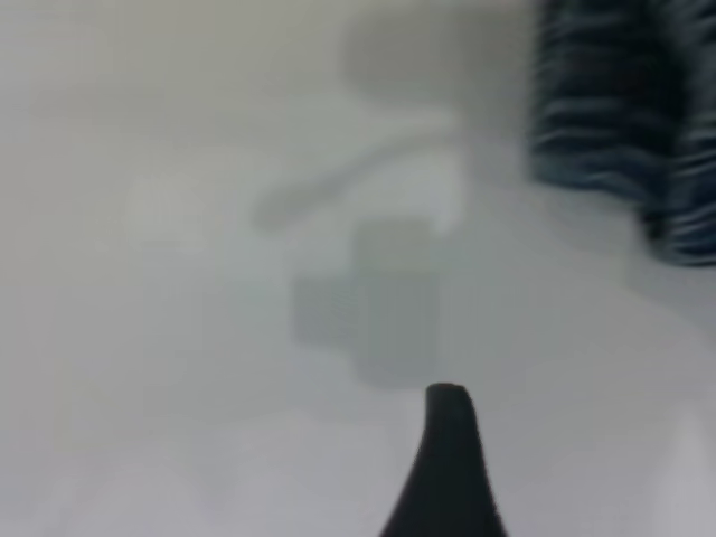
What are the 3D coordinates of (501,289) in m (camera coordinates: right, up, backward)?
(0.036, -0.003, -0.182)

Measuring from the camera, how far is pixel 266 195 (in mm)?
188

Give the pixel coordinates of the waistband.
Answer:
(628,111)

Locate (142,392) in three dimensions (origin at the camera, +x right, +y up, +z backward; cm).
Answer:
(-6.3, -3.3, -19.6)

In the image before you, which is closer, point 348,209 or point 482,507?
point 482,507

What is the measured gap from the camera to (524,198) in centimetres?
18.0

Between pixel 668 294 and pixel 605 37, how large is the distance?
0.218 feet

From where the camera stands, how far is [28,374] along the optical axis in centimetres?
20.0

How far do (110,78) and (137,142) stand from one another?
1.9 centimetres

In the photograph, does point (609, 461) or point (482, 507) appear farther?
point (609, 461)

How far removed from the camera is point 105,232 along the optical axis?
0.638 ft

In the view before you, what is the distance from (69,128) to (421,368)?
11.9 cm

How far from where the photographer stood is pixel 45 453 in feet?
0.658

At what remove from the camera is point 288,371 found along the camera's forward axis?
7.52 inches

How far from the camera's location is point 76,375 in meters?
0.198

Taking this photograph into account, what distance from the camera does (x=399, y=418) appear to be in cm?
18.8

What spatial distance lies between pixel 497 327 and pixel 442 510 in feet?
0.333
